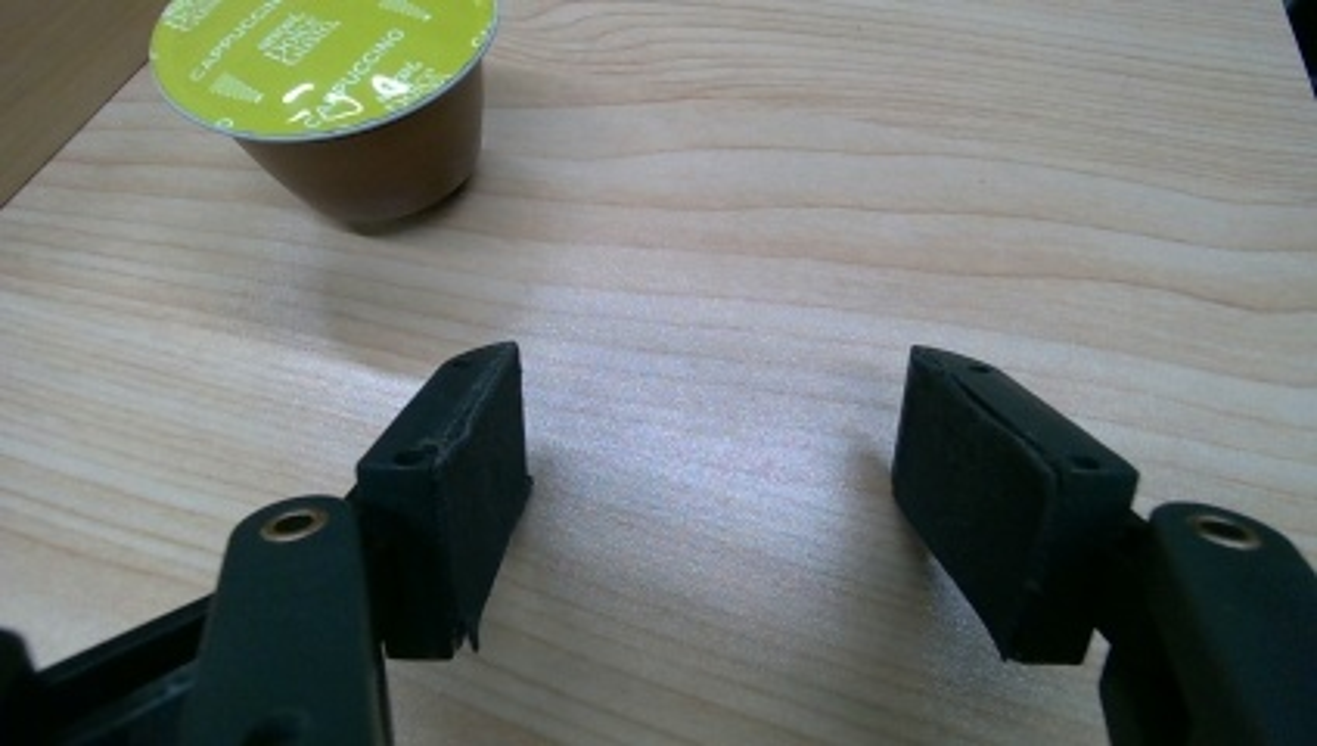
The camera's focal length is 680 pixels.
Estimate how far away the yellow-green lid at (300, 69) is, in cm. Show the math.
Real size ≈ 4.7 cm
Opposite edges: (153, 69), (467, 69)
Size in the image = 467 - 153 = 314 px
Distance = focal length · real size / size in the image = 680 · 4.7 / 314 = 10.2 cm
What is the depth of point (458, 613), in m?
0.06
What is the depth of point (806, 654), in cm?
9.4
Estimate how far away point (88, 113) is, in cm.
14.6
